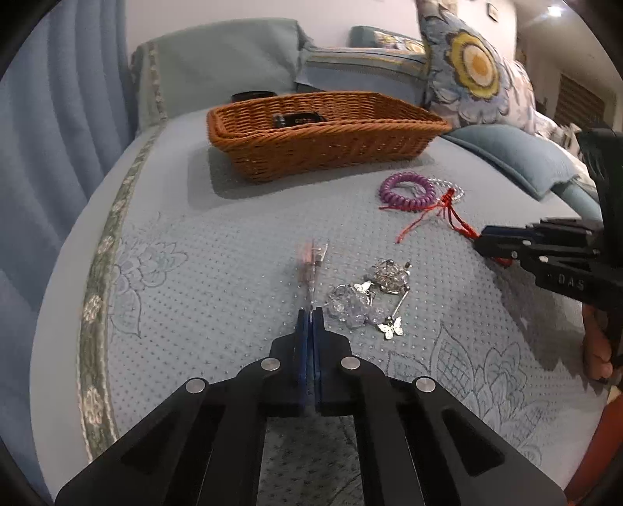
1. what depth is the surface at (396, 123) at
about 8 in
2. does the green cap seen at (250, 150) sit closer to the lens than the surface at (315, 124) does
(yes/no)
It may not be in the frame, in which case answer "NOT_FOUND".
NOT_FOUND
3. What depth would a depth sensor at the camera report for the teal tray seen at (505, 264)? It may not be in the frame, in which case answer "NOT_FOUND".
NOT_FOUND
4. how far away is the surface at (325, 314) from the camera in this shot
about 5 in
